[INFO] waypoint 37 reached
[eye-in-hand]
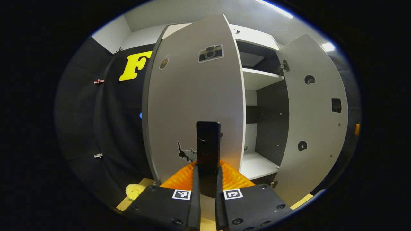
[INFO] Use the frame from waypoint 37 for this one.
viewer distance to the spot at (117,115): 58.0 centimetres
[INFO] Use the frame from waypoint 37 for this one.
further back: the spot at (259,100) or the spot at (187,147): the spot at (259,100)
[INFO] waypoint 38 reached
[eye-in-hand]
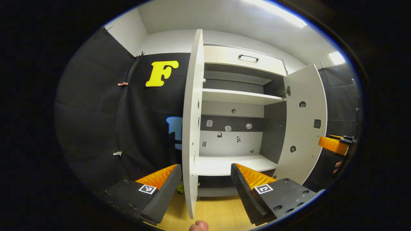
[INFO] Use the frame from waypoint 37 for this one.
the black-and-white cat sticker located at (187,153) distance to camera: 20.0 centimetres
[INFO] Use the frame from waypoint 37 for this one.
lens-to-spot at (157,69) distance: 24.5 centimetres
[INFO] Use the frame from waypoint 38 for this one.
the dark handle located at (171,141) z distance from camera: 79.3 centimetres
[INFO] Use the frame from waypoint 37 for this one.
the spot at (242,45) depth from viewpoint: 31.4 centimetres
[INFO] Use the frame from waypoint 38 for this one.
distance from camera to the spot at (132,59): 72.1 centimetres
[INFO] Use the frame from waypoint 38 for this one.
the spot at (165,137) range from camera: 79.4 centimetres
